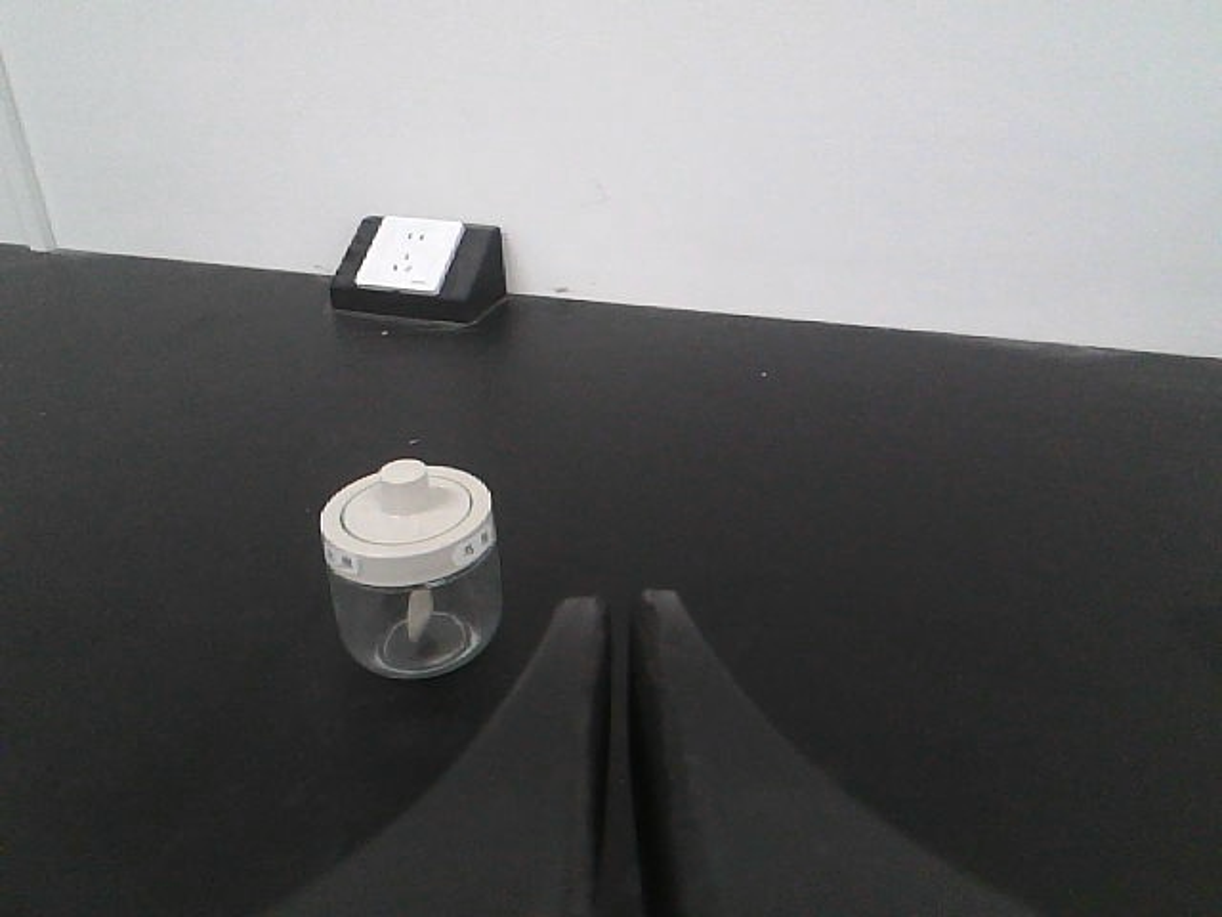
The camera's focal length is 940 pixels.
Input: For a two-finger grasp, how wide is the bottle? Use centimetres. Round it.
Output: 8 cm
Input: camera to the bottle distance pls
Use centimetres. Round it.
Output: 43 cm
